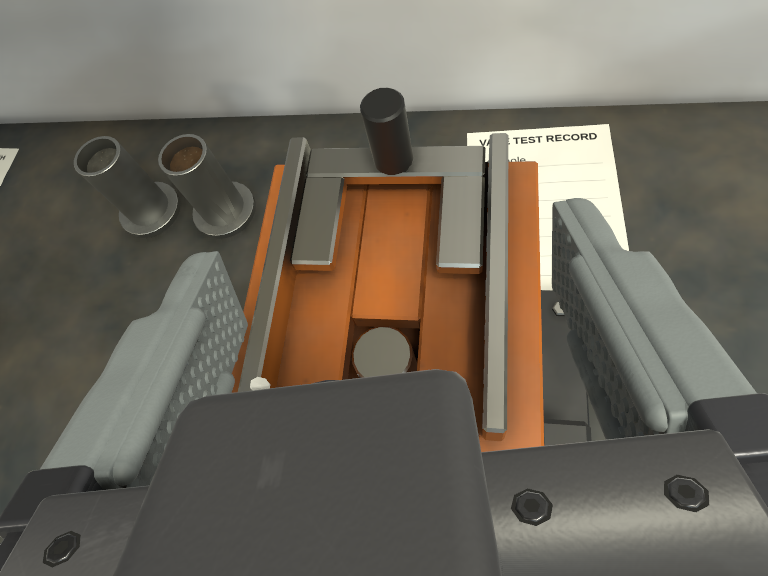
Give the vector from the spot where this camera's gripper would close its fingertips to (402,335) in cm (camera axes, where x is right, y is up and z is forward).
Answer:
(0.8, -3.1, 12.4)

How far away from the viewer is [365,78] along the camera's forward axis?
0.588 m

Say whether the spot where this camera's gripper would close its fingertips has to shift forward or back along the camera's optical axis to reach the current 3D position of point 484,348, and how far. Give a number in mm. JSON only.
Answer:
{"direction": "forward", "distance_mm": 104}

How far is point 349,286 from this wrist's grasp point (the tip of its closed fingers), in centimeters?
13.9

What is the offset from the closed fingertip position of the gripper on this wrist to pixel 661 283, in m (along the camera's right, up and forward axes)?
(0.055, -0.005, -0.049)

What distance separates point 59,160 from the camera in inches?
26.37

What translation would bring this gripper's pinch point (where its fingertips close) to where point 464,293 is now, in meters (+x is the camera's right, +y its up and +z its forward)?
(0.041, -0.009, 0.126)

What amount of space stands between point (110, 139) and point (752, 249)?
61.5 cm

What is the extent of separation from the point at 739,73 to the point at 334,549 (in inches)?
25.58

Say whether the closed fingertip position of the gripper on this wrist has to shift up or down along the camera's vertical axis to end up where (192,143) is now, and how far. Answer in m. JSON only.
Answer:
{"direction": "up", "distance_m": 0.134}

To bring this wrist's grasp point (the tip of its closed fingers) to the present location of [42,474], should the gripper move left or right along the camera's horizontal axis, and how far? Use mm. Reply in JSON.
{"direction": "left", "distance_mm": 60}

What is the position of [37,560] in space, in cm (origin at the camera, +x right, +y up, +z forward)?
(-4.5, -3.5, 7.1)

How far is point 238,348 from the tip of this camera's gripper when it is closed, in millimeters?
50

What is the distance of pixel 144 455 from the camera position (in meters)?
0.101

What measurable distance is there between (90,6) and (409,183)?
44.2cm

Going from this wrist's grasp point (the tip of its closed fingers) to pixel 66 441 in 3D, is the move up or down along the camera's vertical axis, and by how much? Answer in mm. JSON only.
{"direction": "down", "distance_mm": 35}

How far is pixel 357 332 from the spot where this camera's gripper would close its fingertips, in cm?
17.9

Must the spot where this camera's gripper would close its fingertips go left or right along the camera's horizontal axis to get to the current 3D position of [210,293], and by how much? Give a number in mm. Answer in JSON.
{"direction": "left", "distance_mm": 48}

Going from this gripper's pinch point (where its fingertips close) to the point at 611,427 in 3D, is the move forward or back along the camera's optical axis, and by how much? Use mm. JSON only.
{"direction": "back", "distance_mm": 47}

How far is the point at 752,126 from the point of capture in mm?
545
